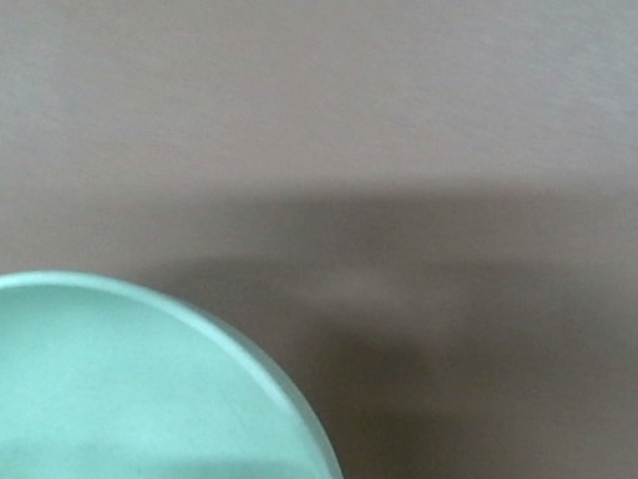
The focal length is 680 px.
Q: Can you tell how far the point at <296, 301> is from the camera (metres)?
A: 0.250m
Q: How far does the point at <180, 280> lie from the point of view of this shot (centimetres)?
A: 26.4cm
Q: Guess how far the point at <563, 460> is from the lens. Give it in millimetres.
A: 227mm
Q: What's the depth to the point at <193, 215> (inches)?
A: 10.2in
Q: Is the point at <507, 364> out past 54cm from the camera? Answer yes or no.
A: no
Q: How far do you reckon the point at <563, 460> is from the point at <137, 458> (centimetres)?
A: 14.3cm
